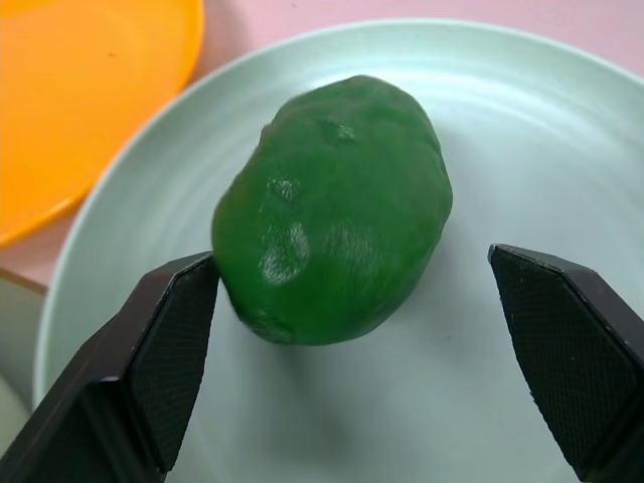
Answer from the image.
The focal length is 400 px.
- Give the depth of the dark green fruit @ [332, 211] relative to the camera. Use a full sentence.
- The distance from the camera to the dark green fruit @ [332, 211] comes out to 79 millimetres.
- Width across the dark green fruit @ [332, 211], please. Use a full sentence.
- Measured across, the dark green fruit @ [332, 211] comes to 47 millimetres.
